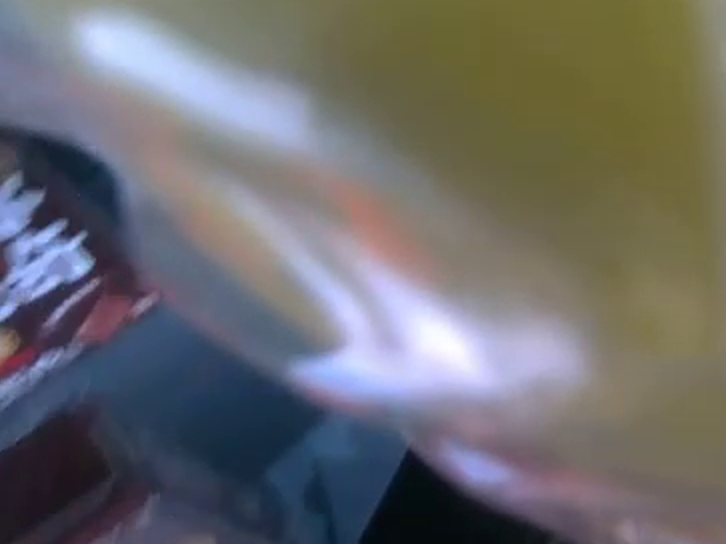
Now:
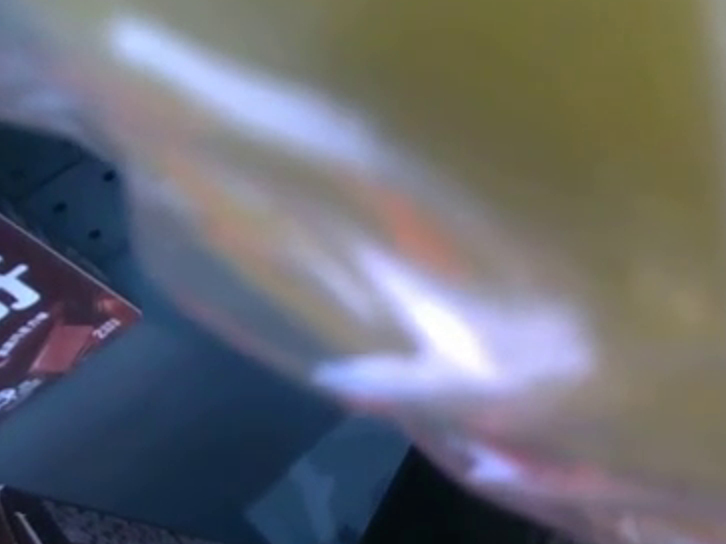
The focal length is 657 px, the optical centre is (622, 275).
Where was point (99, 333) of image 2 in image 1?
[139, 306]
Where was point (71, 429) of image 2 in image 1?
[107, 392]
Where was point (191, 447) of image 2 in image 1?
[216, 414]
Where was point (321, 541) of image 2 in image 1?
[333, 504]
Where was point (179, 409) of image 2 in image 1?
[206, 379]
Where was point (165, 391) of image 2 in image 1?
[194, 362]
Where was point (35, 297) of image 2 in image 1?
[88, 265]
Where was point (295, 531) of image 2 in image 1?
[309, 493]
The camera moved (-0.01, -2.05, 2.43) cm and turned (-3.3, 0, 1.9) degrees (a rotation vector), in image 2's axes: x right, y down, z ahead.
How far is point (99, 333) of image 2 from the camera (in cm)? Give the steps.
In image 1: (139, 306)
Lens distortion: too large to triangulate
Estimated depth ≈ 28.0 cm
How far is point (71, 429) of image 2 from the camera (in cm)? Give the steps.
In image 1: (107, 392)
Lens distortion: too large to triangulate
Estimated depth ≈ 27.0 cm
